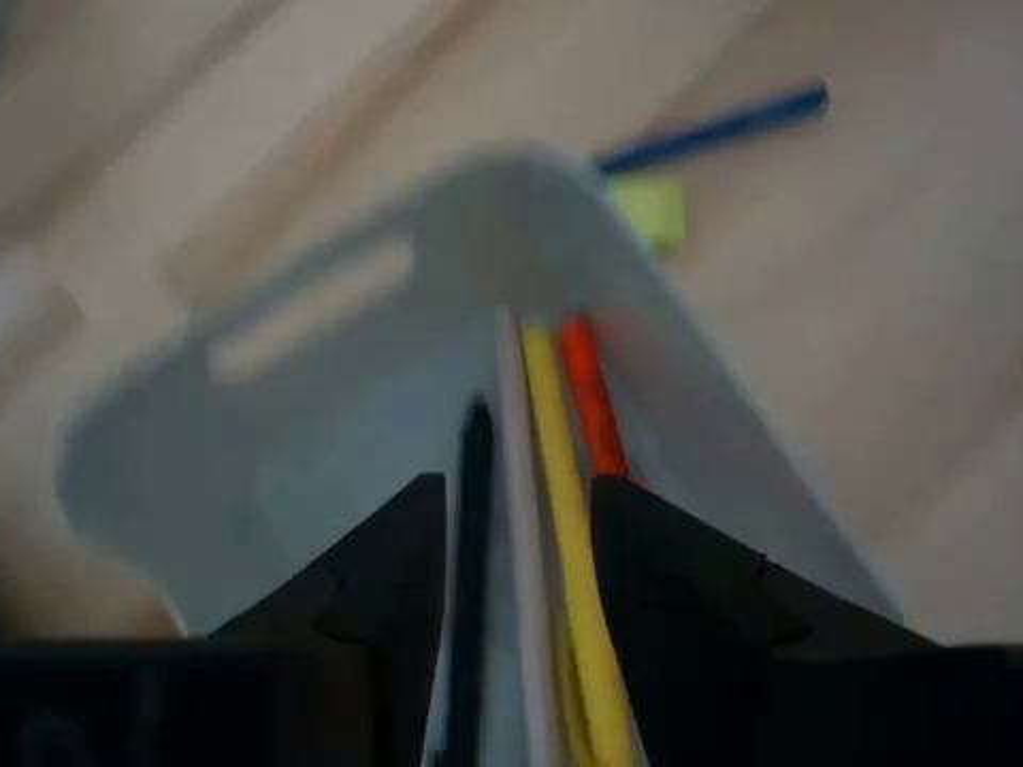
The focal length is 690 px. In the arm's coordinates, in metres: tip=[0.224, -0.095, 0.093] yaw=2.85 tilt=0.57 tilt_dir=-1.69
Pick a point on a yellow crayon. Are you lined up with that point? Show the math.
Yellow crayon: pixel (574, 531)
Where the gripper would land: (537, 524)
Gap right in the image ≈ 0.010 m
Gap up in the image ≈ -0.002 m
Image right, in the arm's axes = (cos(yaw), sin(yaw)) = (cos(2.85), sin(2.85)) = (-0.958, 0.287)
Image up, in the arm's axes = (-sin(yaw), cos(yaw)) = (-0.287, -0.958)
Move = gap right × image right + gap up × image up = 0.010 × (-0.958, 0.287) + (-0.002) × (-0.287, -0.958) = (-0.009, 0.005) m
Target = tip + move = (0.224, -0.095) + (-0.009, 0.005) = (0.215, -0.090) m
Length of the move = √((-0.009)² + 0.005²) = 0.010 m
Lined up (within 0.02 m)? 0.010 < 0.02, so yes
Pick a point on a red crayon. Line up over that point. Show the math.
Red crayon: pixel (585, 405)
Where the gripper would land: (537, 524)
Gap right in the image ≈ 0.015 m
Gap up in the image ≈ 0.034 m
Image right, in the arm's axes = (cos(yaw), sin(yaw)) = (cos(2.85), sin(2.85)) = (-0.958, 0.287)
Image up, in the arm's axes = (-sin(yaw), cos(yaw)) = (-0.287, -0.958)
Move = gap right × image right + gap up × image up = 0.015 × (-0.958, 0.287) + 0.034 × (-0.287, -0.958) = (-0.024, -0.028) m
Target = tip + move = (0.224, -0.095) + (-0.024, -0.028) = (0.200, -0.123) m
Length of the move = √((-0.024)² + (-0.028)²) = 0.037 m
Already lined up (within 0.02 m)? 0.037 ≥ 0.02, so no
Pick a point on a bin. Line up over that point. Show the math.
Bin: pixel (290, 405)
Where the gripper would land: (537, 524)
Gap right in the image ≈ -0.072 m
Gap up in the image ≈ 0.035 m
Image right, in the arm's axes = (cos(yaw), sin(yaw)) = (cos(2.85), sin(2.85)) = (-0.958, 0.287)
Image up, in the arm's axes = (-sin(yaw), cos(yaw)) = (-0.287, -0.958)
Move = gap right × image right + gap up × image up = -0.072 × (-0.958, 0.287) + 0.035 × (-0.287, -0.958) = (0.059, -0.054) m
Target = tip + move = (0.224, -0.095) + (0.059, -0.054) = (0.283, -0.149) m
Length of the move = √(0.059² + (-0.054)²) = 0.080 m
Already lined up (within 0.02 m)? 0.080 ≥ 0.02, so no
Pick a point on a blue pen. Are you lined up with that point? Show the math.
Blue pen: pixel (715, 128)
Where the gripper would land: (537, 524)
Gap right in the image ≈ 0.060 m
Gap up in the image ≈ 0.124 m
Image right, in the arm's axes = (cos(yaw), sin(yaw)) = (cos(2.85), sin(2.85)) = (-0.958, 0.287)
Image up, in the arm's axes = (-sin(yaw), cos(yaw)) = (-0.287, -0.958)
Move = gap right × image right + gap up × image up = 0.060 × (-0.958, 0.287) + 0.124 × (-0.287, -0.958) = (-0.093, -0.102) m
Target = tip + move = (0.224, -0.095) + (-0.093, -0.102) = (0.131, -0.197) m
Length of the move = √((-0.093)² + (-0.102)²) = 0.138 m
Lined up (within 0.02 m)? 0.138 ≥ 0.02, so no
